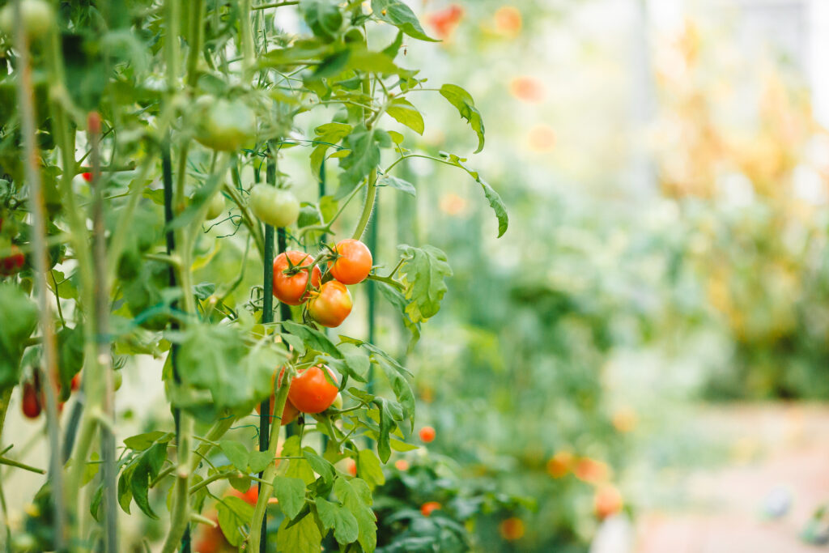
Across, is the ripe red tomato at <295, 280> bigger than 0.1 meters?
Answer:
no
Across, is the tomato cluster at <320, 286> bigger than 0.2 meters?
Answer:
no
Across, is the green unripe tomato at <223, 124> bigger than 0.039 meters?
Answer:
yes
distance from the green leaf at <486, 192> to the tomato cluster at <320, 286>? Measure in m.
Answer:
0.220
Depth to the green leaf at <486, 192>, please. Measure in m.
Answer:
1.026
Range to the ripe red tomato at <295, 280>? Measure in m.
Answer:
1.010
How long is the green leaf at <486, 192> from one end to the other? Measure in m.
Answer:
0.111
